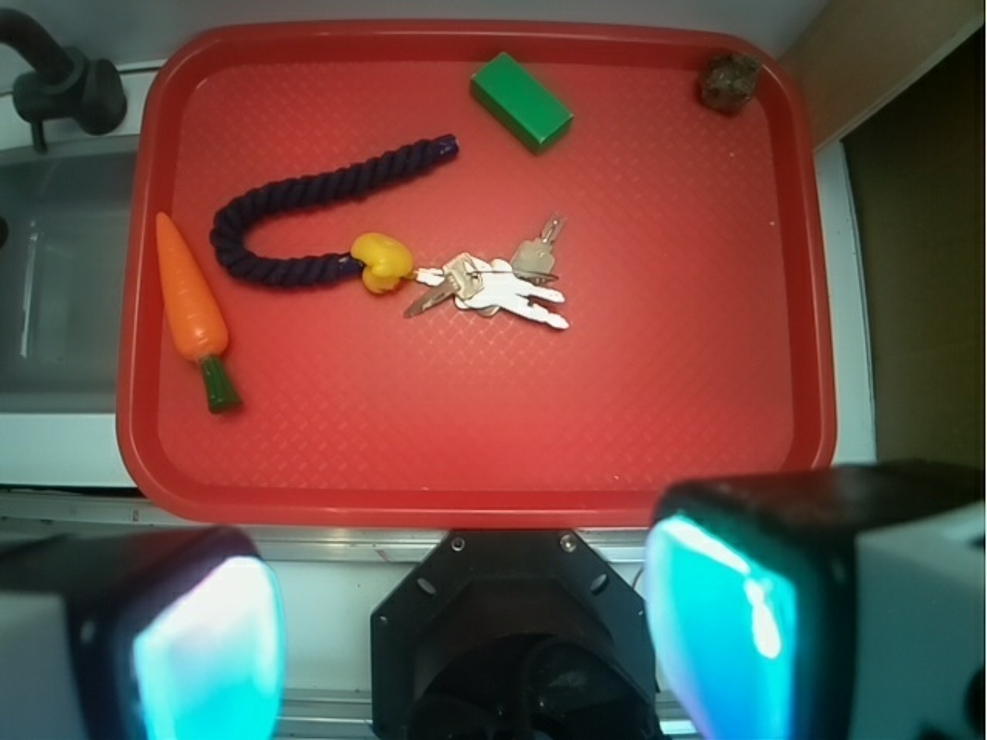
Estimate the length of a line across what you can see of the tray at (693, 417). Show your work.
True size ~ 41.1 cm
Edge pixels: (127, 274), (824, 274)
Size in pixels = 824 - 127 = 697 px
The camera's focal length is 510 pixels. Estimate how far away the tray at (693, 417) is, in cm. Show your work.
Depth = focal length * true size / size in pixels = 510 * 41.1 / 697 = 30.1 cm
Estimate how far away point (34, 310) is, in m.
0.302
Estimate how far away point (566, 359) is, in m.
0.300
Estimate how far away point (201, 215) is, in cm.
30.5
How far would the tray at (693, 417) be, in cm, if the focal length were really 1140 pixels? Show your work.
Depth = focal length * true size / size in pixels = 1140 * 41.1 / 697 = 67.2 cm
